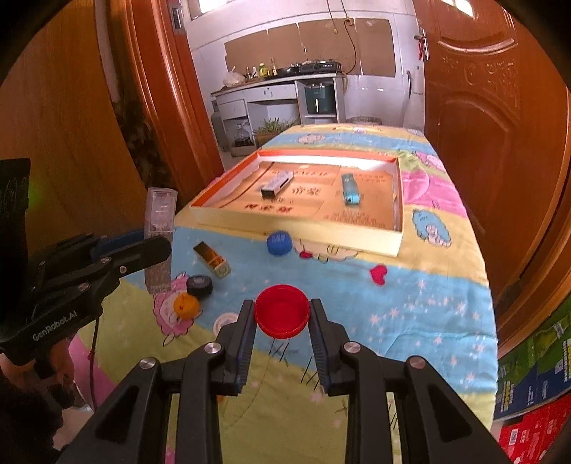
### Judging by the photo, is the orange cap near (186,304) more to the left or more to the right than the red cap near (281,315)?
left

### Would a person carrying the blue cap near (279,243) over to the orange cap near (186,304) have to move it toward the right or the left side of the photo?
left

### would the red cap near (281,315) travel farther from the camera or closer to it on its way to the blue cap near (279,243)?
farther

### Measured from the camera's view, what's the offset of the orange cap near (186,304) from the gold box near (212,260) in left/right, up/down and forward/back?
2.0 centimeters left, 4.7 centimeters down and 3.5 centimeters back

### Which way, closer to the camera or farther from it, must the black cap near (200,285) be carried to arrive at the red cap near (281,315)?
closer

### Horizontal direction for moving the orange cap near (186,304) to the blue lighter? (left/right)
right

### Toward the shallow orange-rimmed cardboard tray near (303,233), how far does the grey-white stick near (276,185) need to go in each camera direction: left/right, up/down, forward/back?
3.5 centimeters right, 8.9 centimeters down and 9.3 centimeters back

